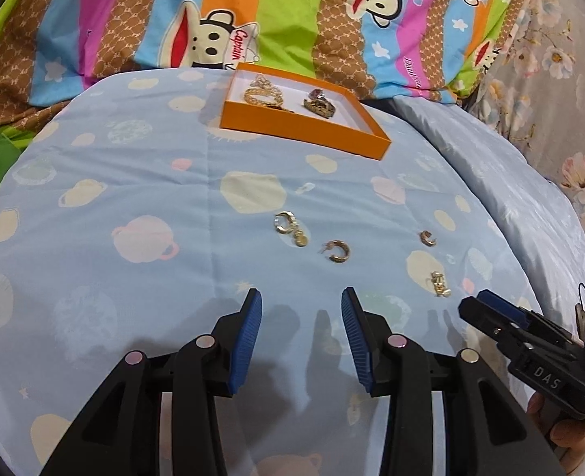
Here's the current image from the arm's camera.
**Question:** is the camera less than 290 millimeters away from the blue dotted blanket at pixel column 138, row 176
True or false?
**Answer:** true

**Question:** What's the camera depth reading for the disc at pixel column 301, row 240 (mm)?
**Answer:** about 179 millimeters

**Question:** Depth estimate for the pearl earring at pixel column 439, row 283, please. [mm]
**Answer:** about 191 millimeters

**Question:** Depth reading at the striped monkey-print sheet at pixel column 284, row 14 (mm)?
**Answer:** about 389 millimeters

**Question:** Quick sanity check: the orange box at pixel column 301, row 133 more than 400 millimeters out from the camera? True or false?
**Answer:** false

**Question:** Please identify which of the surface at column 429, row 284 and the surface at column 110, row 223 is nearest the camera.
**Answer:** the surface at column 110, row 223

